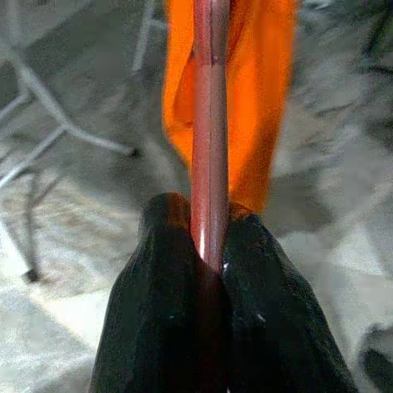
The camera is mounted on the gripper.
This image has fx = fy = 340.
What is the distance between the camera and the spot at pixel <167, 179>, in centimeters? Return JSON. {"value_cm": 100.9}
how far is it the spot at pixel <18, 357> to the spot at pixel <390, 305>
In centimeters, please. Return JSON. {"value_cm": 91.1}
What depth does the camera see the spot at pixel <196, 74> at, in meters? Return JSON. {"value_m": 0.089}
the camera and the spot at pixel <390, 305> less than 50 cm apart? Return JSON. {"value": false}
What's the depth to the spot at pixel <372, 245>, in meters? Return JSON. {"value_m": 0.944}
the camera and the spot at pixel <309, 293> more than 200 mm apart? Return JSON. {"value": false}
